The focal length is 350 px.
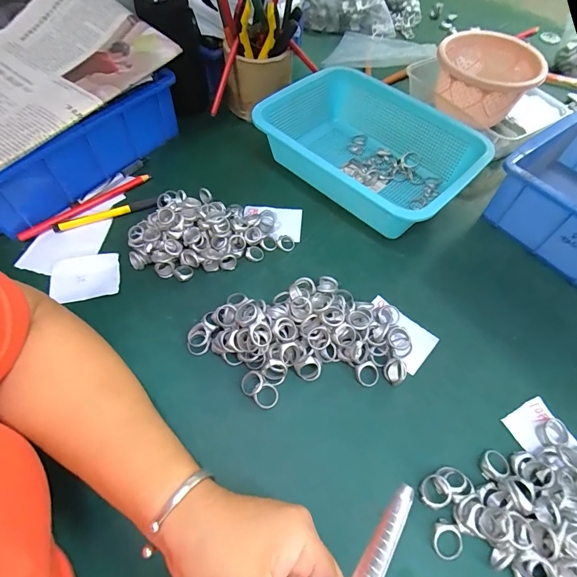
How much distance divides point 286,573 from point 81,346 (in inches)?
7.76

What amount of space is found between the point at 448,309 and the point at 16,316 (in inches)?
15.47

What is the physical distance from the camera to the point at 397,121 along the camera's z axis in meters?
0.500

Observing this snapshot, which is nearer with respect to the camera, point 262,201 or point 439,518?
point 439,518

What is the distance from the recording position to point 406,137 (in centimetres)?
50.3

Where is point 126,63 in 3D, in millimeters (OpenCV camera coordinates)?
(-199, -277, 444)

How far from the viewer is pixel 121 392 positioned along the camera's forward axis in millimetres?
247

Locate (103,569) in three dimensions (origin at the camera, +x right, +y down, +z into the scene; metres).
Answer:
(-0.136, 0.207, 0.259)

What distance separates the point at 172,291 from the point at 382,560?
31.5 centimetres

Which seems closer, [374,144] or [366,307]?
[366,307]

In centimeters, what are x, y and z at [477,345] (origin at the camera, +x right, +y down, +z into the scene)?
(20.1, 6.1, 37.3)

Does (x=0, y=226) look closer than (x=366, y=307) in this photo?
No

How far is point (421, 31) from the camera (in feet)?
2.435

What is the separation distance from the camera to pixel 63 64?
454 millimetres

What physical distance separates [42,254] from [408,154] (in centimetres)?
49.0

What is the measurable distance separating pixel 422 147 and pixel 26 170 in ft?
1.626

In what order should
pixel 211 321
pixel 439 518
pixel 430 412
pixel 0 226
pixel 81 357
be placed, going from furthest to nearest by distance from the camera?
1. pixel 0 226
2. pixel 211 321
3. pixel 430 412
4. pixel 439 518
5. pixel 81 357

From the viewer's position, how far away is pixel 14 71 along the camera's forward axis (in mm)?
457

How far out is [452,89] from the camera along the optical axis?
509mm

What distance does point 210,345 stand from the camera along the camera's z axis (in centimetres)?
35.7

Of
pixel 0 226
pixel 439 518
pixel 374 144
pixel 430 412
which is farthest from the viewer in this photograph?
pixel 374 144

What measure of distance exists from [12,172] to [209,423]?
34.1 cm

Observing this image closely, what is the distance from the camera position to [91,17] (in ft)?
1.582
